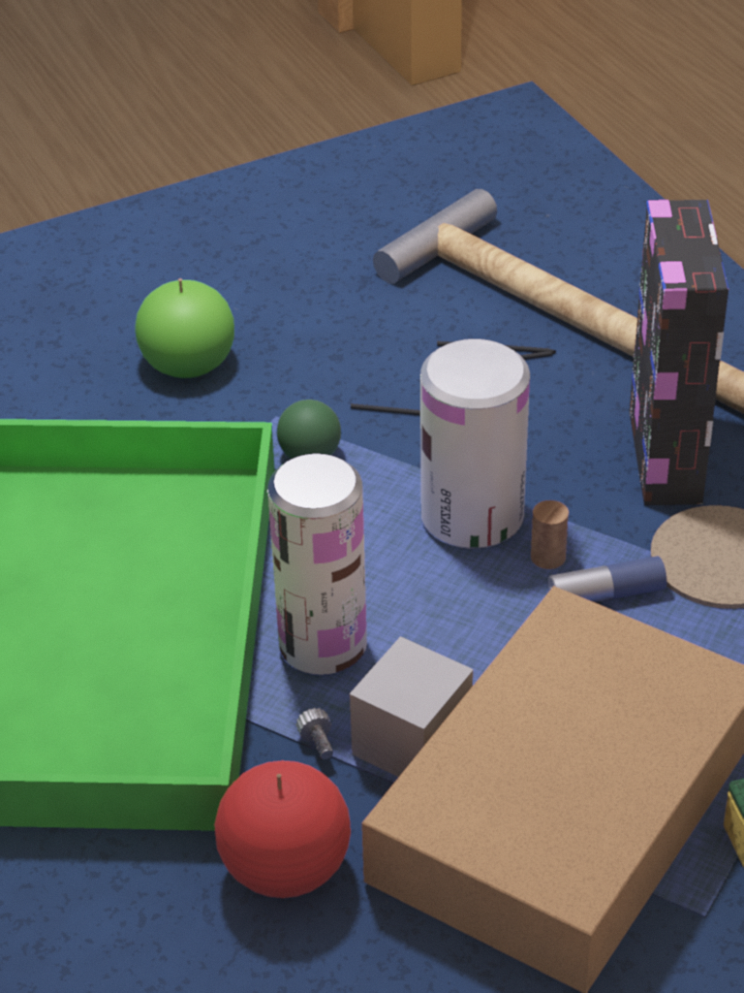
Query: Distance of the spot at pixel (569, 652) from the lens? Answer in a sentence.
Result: The camera sees the spot at pixel (569, 652) at a depth of 1.15m.
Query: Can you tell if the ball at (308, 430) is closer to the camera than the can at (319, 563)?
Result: no
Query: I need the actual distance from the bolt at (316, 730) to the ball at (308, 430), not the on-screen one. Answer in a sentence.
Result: The estimated distance from the ball at (308, 430) to the bolt at (316, 730) is 0.24m.
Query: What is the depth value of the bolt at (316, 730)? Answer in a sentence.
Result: From where the picture was taken, the bolt at (316, 730) is about 1.16m away.
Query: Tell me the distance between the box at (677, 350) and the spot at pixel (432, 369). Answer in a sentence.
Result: A straight line from the box at (677, 350) to the spot at pixel (432, 369) would be 0.15m long.
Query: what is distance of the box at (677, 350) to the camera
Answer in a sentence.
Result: The box at (677, 350) lies at roughly 1.23m from the camera.
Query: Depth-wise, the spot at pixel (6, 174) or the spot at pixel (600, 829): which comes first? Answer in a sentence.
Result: Between the spot at pixel (6, 174) and the spot at pixel (600, 829), the lens is nearest to the spot at pixel (600, 829).
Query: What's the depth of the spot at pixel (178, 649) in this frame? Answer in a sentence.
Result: The camera is separated from the spot at pixel (178, 649) by 1.22m.
